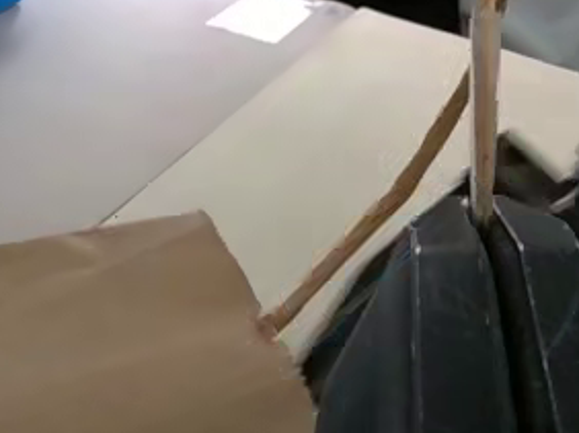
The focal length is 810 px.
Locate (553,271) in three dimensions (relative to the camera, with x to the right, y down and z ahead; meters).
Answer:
(0.023, 0.005, 0.071)

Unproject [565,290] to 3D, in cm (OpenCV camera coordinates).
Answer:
(2.4, 0.6, 6.9)

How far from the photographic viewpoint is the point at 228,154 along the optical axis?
19.24 inches

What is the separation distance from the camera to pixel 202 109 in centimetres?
53.0

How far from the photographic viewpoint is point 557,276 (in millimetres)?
71

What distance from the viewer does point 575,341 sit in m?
0.064

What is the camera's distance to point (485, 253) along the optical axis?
77mm

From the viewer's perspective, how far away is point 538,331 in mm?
65

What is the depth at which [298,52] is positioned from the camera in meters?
0.624

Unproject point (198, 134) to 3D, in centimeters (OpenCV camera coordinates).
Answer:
(-5.4, -5.0, 50.5)

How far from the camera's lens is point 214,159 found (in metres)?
0.485

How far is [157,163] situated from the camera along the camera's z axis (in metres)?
0.473
